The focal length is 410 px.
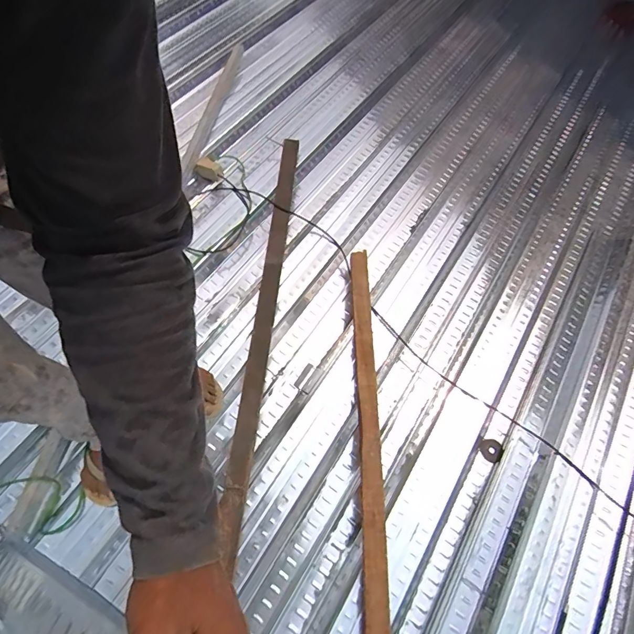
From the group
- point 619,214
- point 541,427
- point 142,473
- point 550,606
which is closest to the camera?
point 142,473

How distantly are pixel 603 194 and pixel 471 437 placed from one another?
1.309m

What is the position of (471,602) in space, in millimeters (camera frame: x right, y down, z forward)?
(392, 727, 1031)

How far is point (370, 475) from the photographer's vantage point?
3.474ft

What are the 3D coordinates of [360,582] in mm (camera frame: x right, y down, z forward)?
(108, 657, 1001)

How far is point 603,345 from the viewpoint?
4.431ft

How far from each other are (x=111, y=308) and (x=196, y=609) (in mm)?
205

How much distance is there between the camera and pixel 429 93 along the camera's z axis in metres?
2.005

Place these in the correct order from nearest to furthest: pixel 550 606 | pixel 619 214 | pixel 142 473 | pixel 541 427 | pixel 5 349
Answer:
1. pixel 142 473
2. pixel 5 349
3. pixel 550 606
4. pixel 541 427
5. pixel 619 214

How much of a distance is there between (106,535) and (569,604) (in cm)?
120.9

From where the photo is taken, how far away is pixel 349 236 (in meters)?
1.494

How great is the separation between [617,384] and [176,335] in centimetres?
145.6

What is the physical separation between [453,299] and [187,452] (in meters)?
1.300

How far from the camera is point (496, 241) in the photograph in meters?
1.587

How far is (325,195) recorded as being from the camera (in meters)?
1.651

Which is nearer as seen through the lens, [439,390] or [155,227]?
[155,227]

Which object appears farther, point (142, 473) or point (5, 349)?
point (5, 349)

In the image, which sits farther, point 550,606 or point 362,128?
point 362,128

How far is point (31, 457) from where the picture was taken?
43.30 inches

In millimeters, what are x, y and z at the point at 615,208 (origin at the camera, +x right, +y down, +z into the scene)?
(1253, -454, 1698)

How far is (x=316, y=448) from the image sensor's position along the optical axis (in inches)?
44.74

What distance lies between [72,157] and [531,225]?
1.710 meters

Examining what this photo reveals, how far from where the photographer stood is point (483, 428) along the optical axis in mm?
1237
